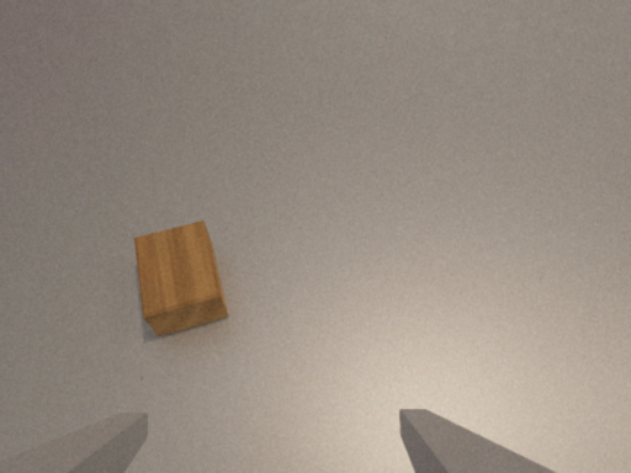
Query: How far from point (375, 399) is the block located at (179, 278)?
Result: 0.107 m
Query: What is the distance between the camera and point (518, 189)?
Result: 0.274 m
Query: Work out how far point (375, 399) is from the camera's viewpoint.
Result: 0.206 m
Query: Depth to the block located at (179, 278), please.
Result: 0.211 m
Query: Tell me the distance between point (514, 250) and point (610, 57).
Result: 0.208 m
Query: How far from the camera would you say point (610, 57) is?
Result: 0.344 m
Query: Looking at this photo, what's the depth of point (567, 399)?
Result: 0.207 m
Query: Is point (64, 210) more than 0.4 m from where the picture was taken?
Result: no
